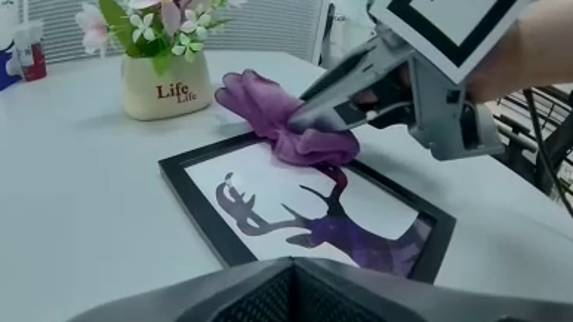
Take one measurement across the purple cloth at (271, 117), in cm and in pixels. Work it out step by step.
True size ≈ 14.0 cm
Opposite edges: (222, 84), (341, 164)
Apparent size = √((341 − 222)² + (164 − 84)²) = 143 px
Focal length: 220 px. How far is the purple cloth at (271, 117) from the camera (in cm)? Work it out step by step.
Depth = focal length × true size / apparent size = 220 × 14.0 / 143 = 21.5 cm
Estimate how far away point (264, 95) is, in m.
0.20
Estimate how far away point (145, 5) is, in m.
0.17
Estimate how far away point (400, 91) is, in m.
0.14
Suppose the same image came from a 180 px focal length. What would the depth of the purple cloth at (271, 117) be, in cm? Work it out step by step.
Depth = focal length × true size / apparent size = 180 × 14.0 / 143 = 17.6 cm
